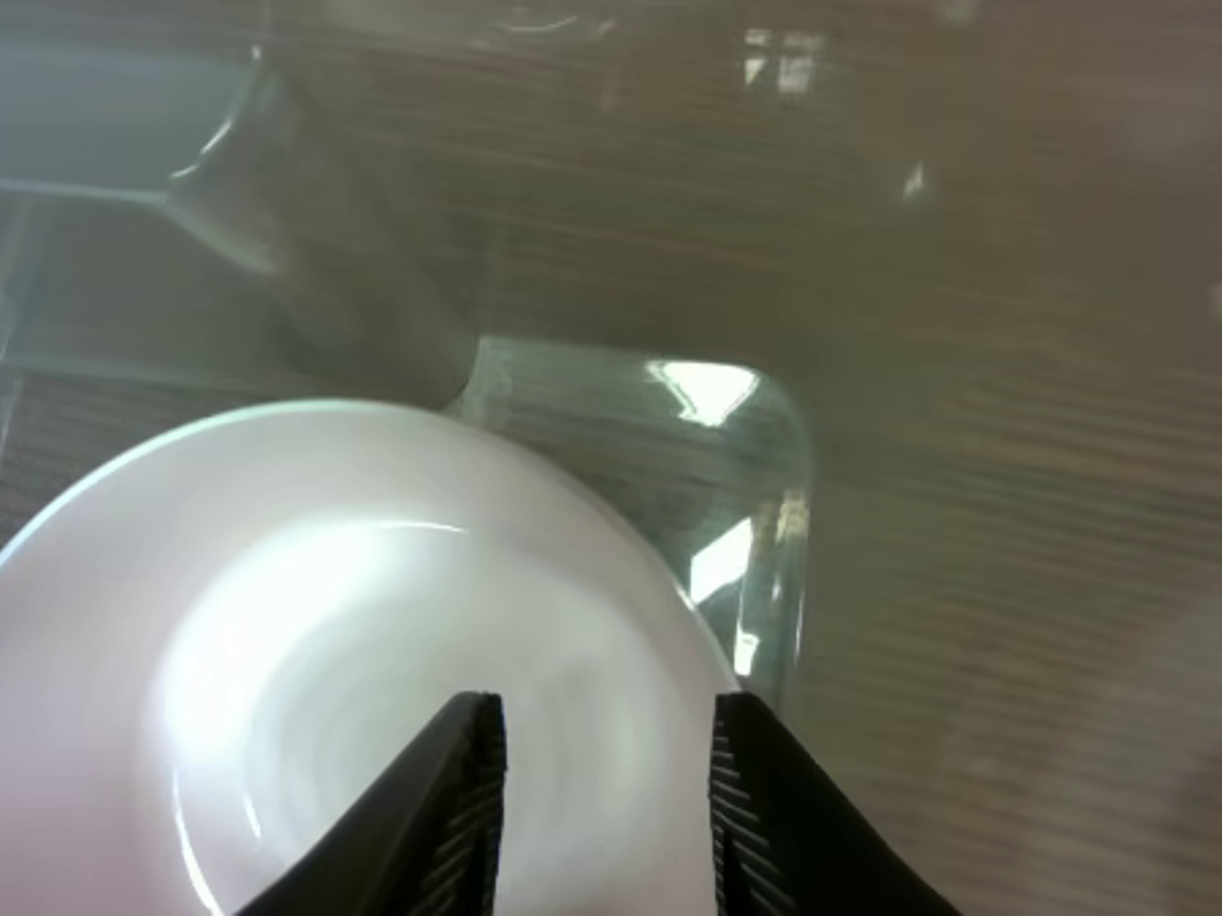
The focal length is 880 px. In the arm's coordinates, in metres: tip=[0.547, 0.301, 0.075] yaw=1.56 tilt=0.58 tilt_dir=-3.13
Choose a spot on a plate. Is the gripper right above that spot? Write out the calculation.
Plate: at (331, 562)
Going straight down, the gripper lands at: (593, 687)
Offset right in the image ~ -0.043 m
Offset up in the image ~ 0.020 m
Image right, in the arm's axes = (cos(yaw), sin(yaw)) = (cos(1.56), sin(1.56)) = (0.011, 1.000)
Image up, in the arm's axes = (-sin(yaw), cos(yaw)) = (-1.000, 0.011)
Move = offset right * image right + offset up * image up = -0.043 * (0.011, 1.000) + 0.020 * (-1.000, 0.011) = (-0.020, -0.043) m
New position = tip + move = (0.547, 0.301) + (-0.020, -0.043) = (0.527, 0.258) m
Length of the move = sqrt((-0.020)**2 + (-0.043)**2) = 0.047 m
Lined up (within 0.02 m)? 0.047 >= 0.02, so no
